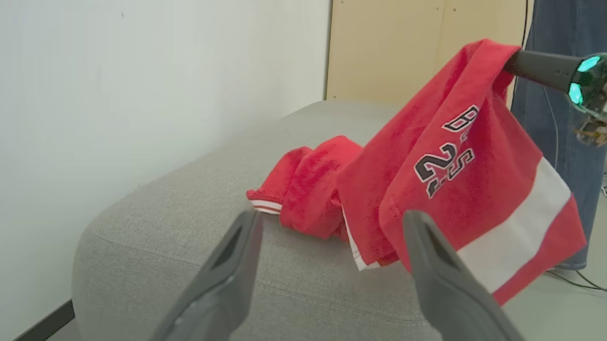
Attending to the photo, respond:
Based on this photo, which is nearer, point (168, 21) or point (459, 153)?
point (459, 153)

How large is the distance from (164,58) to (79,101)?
8.86 inches

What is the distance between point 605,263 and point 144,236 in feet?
3.980

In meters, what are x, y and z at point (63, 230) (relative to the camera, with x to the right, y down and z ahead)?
(-0.462, 0.116, 0.729)

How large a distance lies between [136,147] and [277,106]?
0.665 metres

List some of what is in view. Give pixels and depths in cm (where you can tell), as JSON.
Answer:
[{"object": "wooden panel", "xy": [399, 5], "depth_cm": 151.6}, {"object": "person", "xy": [564, 28]}]

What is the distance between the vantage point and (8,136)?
60.2 cm

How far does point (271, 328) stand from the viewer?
0.389 metres

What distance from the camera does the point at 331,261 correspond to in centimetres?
38.2

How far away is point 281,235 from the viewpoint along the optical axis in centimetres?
41.4

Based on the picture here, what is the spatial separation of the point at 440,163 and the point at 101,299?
45.7 cm

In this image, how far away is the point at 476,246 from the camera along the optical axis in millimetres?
212

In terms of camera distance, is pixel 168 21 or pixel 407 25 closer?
pixel 168 21

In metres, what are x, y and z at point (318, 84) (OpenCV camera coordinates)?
(0.076, -0.417, 1.740)

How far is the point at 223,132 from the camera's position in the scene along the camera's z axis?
1.131m

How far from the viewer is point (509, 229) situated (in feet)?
0.688

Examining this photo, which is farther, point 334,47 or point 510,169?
point 334,47

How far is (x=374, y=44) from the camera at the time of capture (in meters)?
1.605
